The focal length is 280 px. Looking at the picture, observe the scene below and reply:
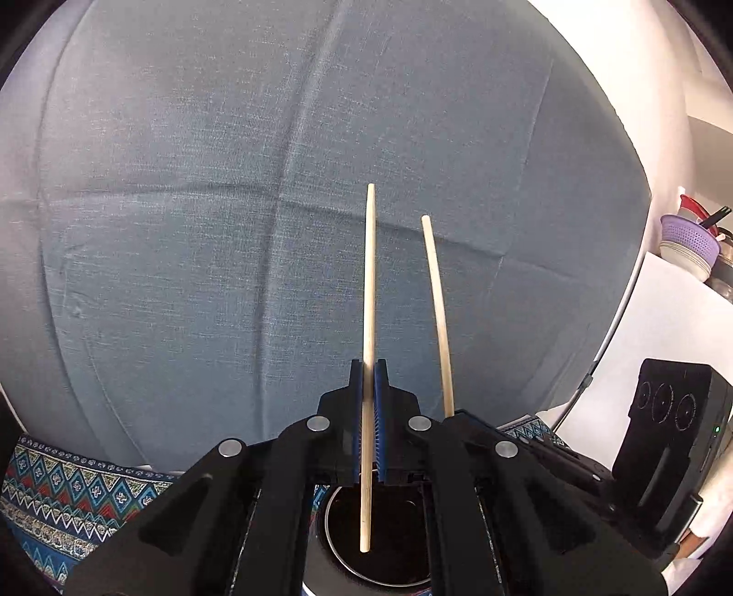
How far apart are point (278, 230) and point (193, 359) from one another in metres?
0.118

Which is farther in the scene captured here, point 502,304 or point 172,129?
point 502,304

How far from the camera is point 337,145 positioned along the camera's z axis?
0.513 feet

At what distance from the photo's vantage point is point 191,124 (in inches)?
4.63

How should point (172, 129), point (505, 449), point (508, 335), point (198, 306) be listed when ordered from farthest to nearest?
point (508, 335) > point (198, 306) > point (172, 129) > point (505, 449)

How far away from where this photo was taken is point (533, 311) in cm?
31.5

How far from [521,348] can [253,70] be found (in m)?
0.415

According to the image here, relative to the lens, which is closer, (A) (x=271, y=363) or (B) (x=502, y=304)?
(A) (x=271, y=363)

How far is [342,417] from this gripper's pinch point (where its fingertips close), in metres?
0.046

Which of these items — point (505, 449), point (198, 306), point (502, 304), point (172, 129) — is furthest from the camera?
point (502, 304)

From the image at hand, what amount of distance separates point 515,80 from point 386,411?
11.17 inches

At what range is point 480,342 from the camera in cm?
29.5

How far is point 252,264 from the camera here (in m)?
0.170

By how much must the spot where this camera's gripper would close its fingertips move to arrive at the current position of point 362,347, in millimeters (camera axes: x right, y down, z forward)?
(-2, 5, 102)

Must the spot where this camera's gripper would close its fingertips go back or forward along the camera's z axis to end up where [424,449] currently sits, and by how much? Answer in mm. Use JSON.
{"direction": "back", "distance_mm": 58}

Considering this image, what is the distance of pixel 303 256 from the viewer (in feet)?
0.592

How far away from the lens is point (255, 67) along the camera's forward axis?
0.380 feet

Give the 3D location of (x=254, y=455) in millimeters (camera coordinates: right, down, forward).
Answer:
(-33, 46, 69)

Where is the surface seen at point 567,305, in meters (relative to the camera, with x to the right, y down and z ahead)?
(0.312, 0.010, 0.355)

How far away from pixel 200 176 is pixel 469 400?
385mm

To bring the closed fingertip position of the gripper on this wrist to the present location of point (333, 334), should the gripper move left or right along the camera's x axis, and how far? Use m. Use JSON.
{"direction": "left", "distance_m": 0.024}

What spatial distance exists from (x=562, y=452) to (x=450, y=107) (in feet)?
0.822

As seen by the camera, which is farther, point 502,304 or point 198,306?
point 502,304

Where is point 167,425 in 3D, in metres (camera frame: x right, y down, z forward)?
(-0.188, 0.121, 0.201)

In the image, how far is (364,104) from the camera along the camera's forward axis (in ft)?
0.492

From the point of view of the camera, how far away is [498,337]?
1.004 ft

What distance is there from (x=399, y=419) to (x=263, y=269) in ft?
0.430
